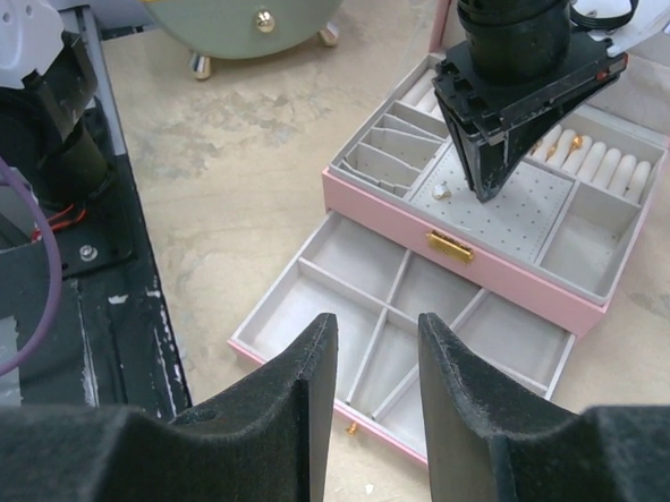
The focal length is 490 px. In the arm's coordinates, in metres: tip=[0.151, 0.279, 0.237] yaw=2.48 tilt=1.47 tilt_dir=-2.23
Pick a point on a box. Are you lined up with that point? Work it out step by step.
Box: at (508, 263)
Where the gripper would land if it went straight down: (372, 472)
Error right in the picture ≈ 0.093 m
Error up in the picture ≈ 0.123 m
Picture right, in the arm's axes = (cos(yaw), sin(yaw)) = (cos(2.48), sin(2.48)) = (-0.789, 0.614)
Picture up, in the arm's axes = (-sin(yaw), cos(yaw)) = (-0.614, -0.789)
Move = error right · picture right + error up · picture up = 0.093 · (-0.789, 0.614) + 0.123 · (-0.614, -0.789) = (-0.149, -0.040) m
Goal = tip + move = (0.151, 0.279) + (-0.149, -0.040) = (0.002, 0.239) m
Distance to move = √((-0.149)² + (-0.040)²) = 0.154 m
Lined up (within 0.02 m)? 0.154 ≥ 0.02, so no
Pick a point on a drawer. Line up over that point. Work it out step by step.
Drawer: at (354, 275)
Where the gripper would land if it went straight down: (372, 472)
Error right in the picture ≈ -0.017 m
Error up in the picture ≈ 0.153 m
Picture right, in the arm's axes = (cos(yaw), sin(yaw)) = (cos(2.48), sin(2.48)) = (-0.789, 0.614)
Picture up, in the arm's axes = (-sin(yaw), cos(yaw)) = (-0.614, -0.789)
Move = error right · picture right + error up · picture up = -0.017 · (-0.789, 0.614) + 0.153 · (-0.614, -0.789) = (-0.081, -0.131) m
Goal = tip + move = (0.151, 0.279) + (-0.081, -0.131) = (0.070, 0.148) m
Distance to move = √((-0.081)² + (-0.131)²) = 0.154 m
Already lined up (within 0.02 m)? 0.154 ≥ 0.02, so no
